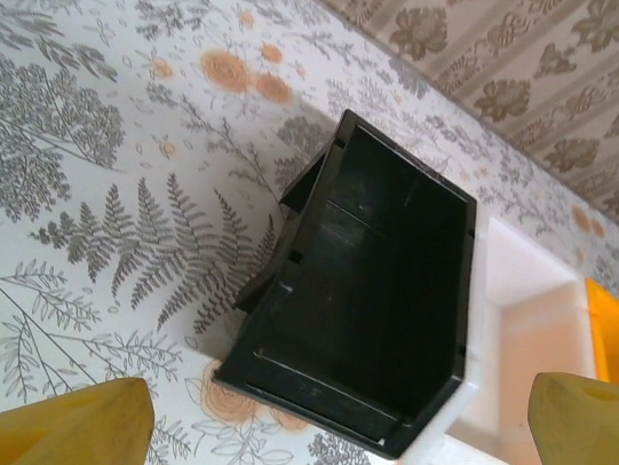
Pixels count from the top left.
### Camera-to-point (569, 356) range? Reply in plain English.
The camera is 32.2 cm from point (569, 356).

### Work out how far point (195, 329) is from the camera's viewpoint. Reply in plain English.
26.7 cm from the camera.

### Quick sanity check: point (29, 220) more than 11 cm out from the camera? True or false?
true

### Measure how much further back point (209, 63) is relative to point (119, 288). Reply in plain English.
That's about 9.7 cm.

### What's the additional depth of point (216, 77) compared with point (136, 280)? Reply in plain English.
Around 9.0 cm, I think.

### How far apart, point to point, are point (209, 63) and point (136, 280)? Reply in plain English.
I'd say 18.4 cm.

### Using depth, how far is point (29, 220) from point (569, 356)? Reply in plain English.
approx 36.7 cm

